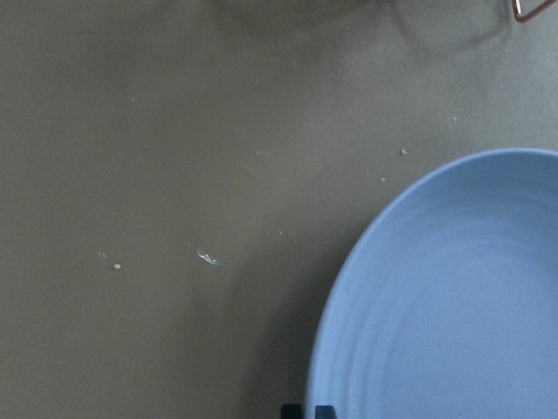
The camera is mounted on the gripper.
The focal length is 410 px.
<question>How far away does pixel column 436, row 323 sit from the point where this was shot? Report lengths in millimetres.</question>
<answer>184 millimetres</answer>
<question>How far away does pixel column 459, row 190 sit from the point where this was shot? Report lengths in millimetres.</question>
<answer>186 millimetres</answer>
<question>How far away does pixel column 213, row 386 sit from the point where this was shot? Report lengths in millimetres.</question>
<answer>158 millimetres</answer>
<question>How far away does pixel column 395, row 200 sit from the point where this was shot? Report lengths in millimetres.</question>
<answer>179 millimetres</answer>
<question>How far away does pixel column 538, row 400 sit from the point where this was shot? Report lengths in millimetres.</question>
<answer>189 millimetres</answer>
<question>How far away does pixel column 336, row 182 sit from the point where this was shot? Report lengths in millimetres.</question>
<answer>184 millimetres</answer>
